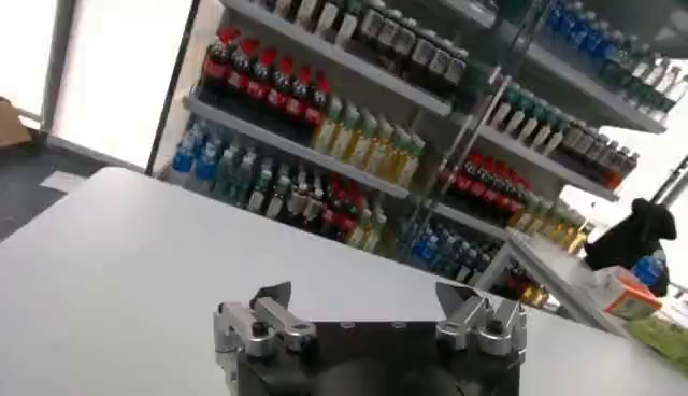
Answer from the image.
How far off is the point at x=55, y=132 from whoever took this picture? 177.1 centimeters
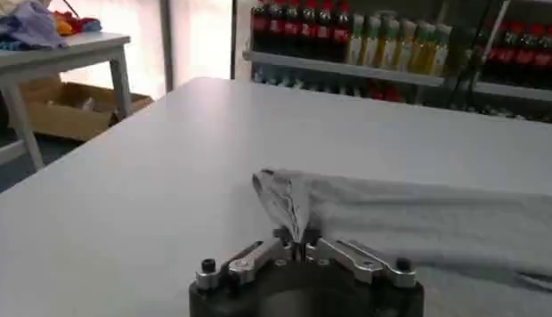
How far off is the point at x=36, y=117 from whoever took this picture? 181.7 centimeters
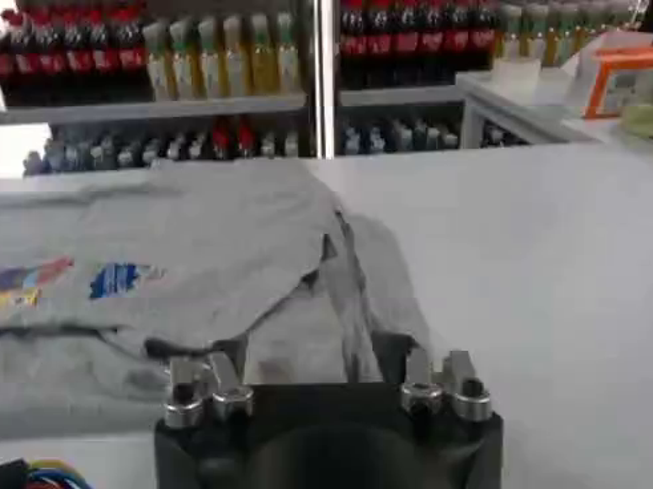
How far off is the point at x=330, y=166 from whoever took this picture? 54.4 centimeters
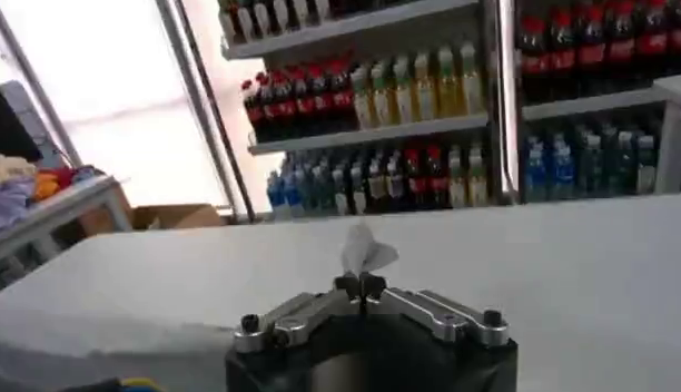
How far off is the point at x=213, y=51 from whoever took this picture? 204.9 centimeters
